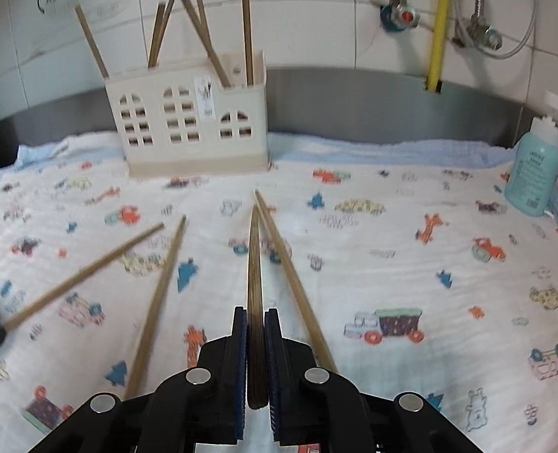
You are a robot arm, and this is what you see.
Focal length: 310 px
Q: Does pixel x=112, y=259 lie beyond 0.2 metres of the camera?
a: Yes
b: No
A: a
Q: Compute the depth of pixel x=357, y=404 in camera coordinates.
a: 0.019 metres
b: 0.119 metres
c: 0.064 metres
d: 0.035 metres
A: c
Q: Looking at this photo, is pixel x=33, y=263 or pixel x=141, y=40 farther from where the picture was taken?
a: pixel x=33, y=263
b: pixel x=141, y=40
A: b
